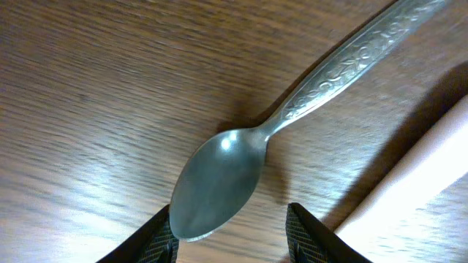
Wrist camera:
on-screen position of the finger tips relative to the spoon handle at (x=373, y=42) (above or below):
below
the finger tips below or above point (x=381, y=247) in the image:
above
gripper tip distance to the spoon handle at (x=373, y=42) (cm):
8
